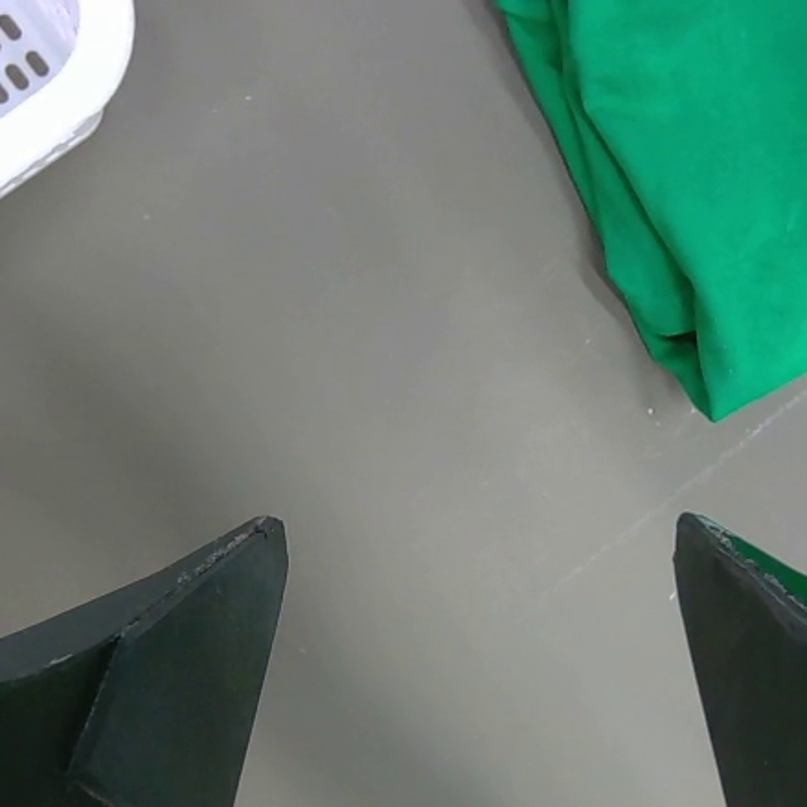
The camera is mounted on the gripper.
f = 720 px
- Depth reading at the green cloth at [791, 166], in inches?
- 12.1 inches.
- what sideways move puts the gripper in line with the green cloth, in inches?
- 5.3 inches right.
